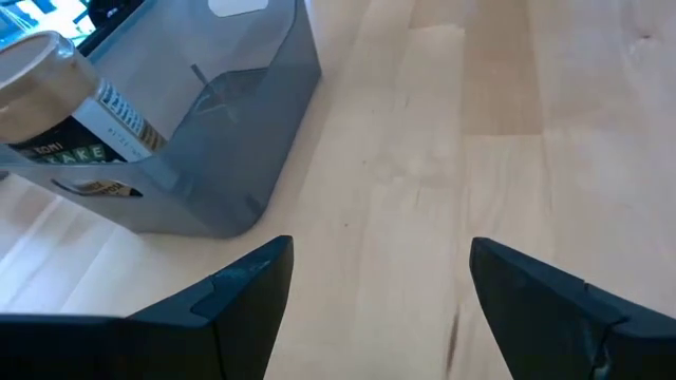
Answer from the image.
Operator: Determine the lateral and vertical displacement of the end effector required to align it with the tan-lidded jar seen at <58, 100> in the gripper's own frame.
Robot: 14.5 centimetres left / 4.2 centimetres up
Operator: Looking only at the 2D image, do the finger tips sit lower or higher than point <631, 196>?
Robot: lower
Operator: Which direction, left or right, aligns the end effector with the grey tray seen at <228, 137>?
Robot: left
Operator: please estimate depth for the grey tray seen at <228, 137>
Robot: 17.8 centimetres
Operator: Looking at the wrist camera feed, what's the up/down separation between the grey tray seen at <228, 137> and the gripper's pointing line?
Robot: 2.2 centimetres up
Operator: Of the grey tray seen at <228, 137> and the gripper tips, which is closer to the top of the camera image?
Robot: the grey tray seen at <228, 137>
